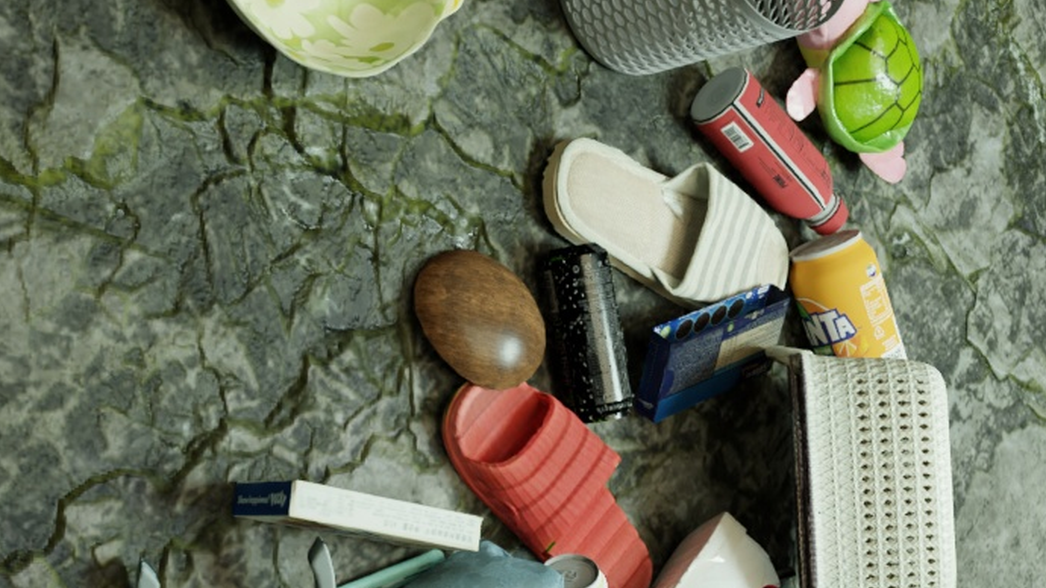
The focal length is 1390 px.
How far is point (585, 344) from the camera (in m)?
1.064
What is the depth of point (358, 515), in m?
0.933
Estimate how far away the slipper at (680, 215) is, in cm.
115.5
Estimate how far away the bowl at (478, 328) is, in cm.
102.7
